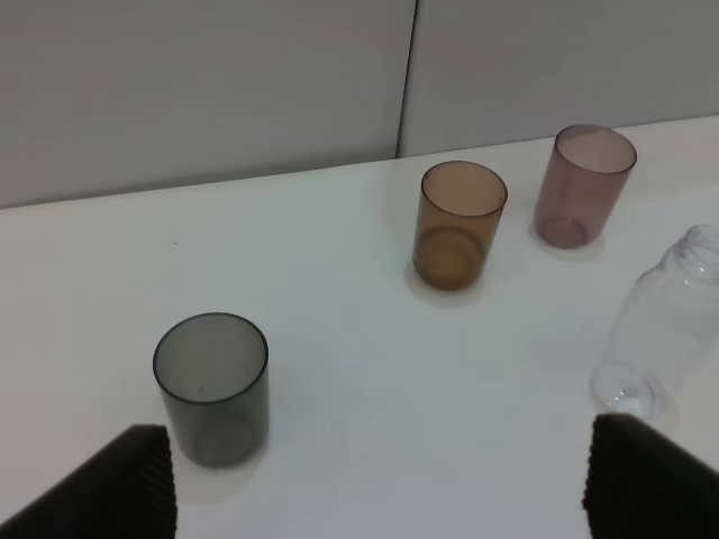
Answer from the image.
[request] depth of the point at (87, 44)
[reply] About 532 mm from the camera.
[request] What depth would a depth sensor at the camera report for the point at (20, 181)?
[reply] That's 614 mm.
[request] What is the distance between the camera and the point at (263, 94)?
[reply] It's 616 mm away.
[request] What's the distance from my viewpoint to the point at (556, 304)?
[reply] The depth is 579 mm.
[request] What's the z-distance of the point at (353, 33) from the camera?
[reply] Its depth is about 592 mm.
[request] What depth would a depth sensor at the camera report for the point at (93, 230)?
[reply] Depth: 616 mm.
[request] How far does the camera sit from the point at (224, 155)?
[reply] Close to 656 mm.
